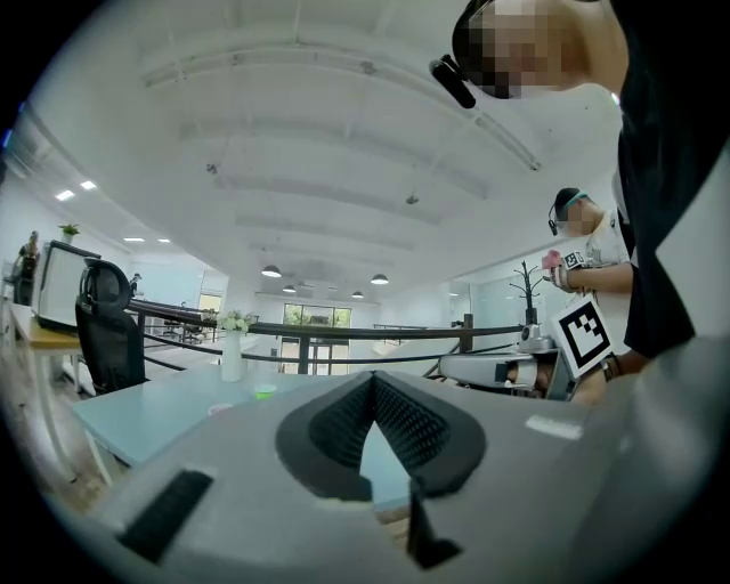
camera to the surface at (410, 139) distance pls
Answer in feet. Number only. 6.8
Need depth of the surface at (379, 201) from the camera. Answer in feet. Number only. 11.9
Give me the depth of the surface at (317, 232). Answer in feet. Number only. 15.1
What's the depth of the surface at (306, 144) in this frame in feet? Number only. 6.8
